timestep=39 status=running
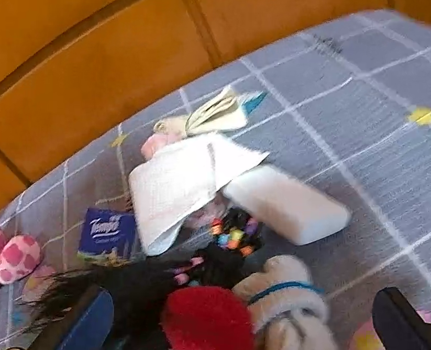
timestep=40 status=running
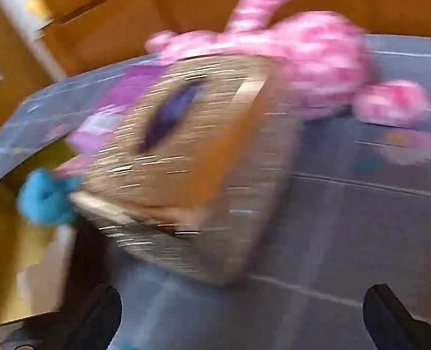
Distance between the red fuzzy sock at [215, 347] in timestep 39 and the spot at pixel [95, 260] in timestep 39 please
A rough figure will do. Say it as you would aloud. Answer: Seventeen centimetres
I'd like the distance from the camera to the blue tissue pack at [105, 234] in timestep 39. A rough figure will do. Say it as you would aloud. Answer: Twenty-nine centimetres
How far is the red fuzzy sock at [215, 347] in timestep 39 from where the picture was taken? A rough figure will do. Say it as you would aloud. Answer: Sixteen centimetres
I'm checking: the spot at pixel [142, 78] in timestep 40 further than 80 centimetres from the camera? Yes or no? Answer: No
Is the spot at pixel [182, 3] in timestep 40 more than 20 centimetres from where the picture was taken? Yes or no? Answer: Yes
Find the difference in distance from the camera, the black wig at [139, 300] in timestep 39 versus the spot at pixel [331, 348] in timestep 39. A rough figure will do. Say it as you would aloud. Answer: Four centimetres
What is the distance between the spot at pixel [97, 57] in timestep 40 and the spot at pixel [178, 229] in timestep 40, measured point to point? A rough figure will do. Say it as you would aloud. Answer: Seventy-three centimetres
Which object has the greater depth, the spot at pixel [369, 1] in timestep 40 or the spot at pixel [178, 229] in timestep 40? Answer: The spot at pixel [369, 1] in timestep 40
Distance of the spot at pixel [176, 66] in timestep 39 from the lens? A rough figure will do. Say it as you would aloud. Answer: Forty-nine centimetres
